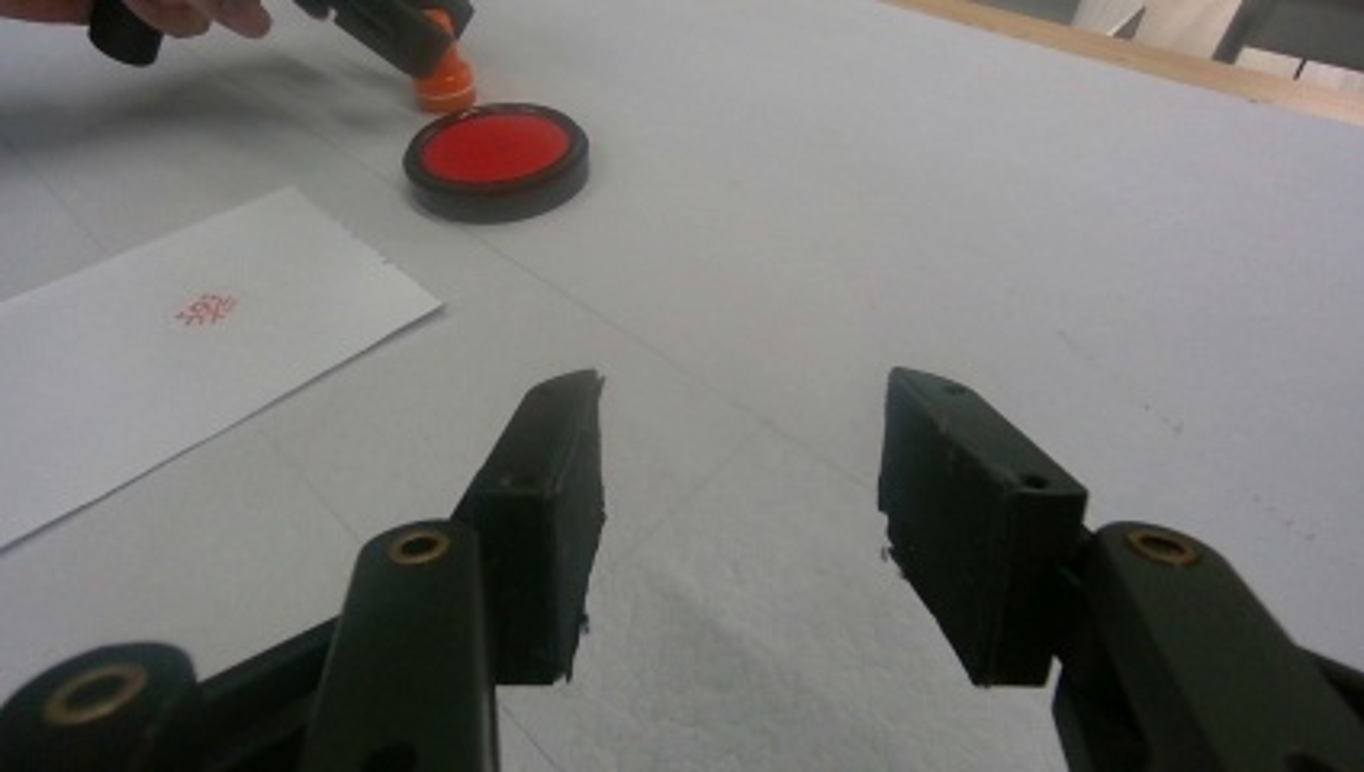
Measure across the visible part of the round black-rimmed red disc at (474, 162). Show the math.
Real size ~ 6.6 cm
Opposite edges: (406, 162), (587, 162)
Apparent size = 587 - 406 = 181 px
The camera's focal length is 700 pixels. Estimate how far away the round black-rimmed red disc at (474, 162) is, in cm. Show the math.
Depth = focal length * real size / apparent size = 700 * 6.6 / 181 = 25.5 cm
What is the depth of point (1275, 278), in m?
0.224
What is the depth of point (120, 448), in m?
0.180
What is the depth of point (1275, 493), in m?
0.168
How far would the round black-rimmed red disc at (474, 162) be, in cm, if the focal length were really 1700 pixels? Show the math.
Depth = focal length * real size / apparent size = 1700 * 6.6 / 181 = 62.0 cm
